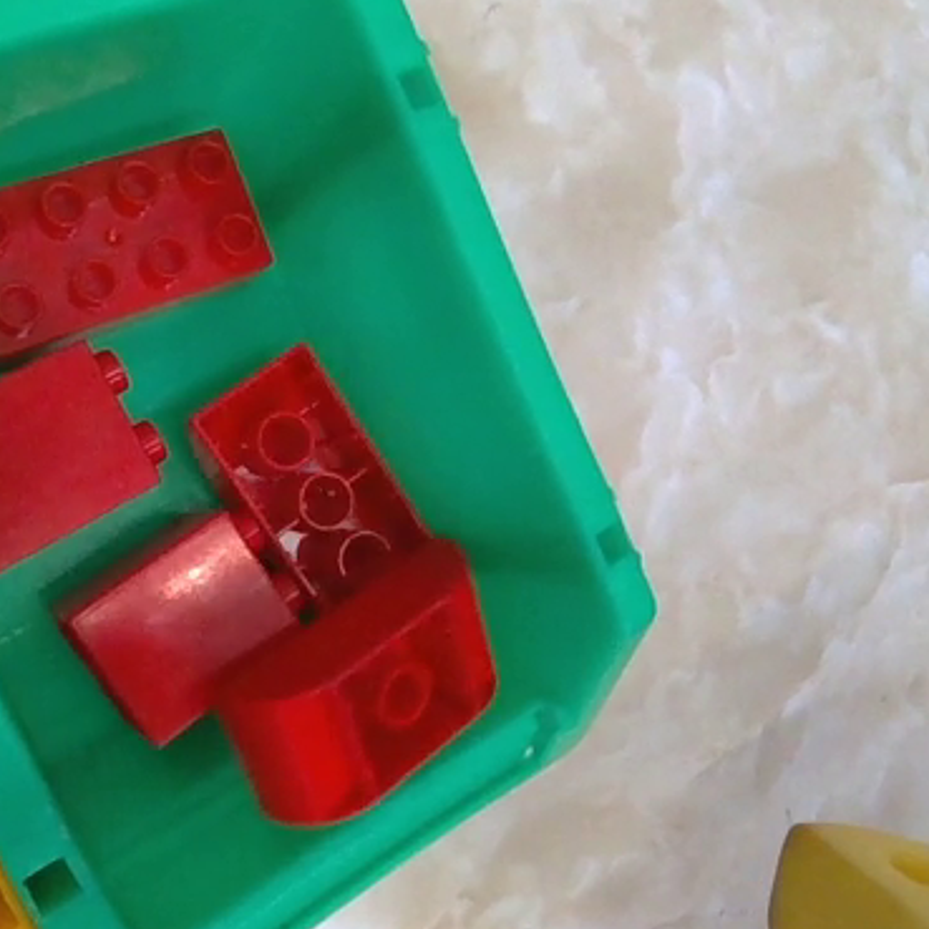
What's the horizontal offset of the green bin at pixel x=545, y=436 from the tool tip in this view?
Right 3.1 centimeters.

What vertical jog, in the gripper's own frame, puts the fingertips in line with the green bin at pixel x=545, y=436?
Up 0.5 centimeters.

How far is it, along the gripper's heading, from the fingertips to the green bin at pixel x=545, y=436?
9.8 centimeters.

